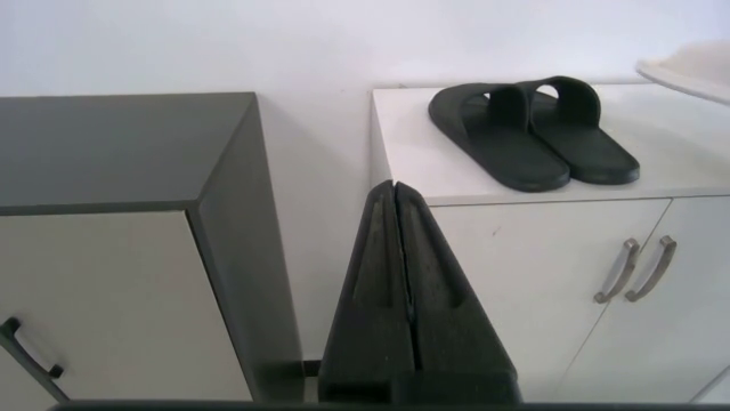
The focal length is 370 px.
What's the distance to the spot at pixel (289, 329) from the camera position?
Close to 73.9 cm.

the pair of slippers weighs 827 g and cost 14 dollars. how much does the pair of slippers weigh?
the pair of slippers weighs 827 g.

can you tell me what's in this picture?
a dark gripper points towards two cabinets against a white wall, with a pair of black slippers on top of the white one and part of a white object at the right edge.

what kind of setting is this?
indoors, by cabinets against a wall

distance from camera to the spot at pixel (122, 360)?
About 43.8 cm.

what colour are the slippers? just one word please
black

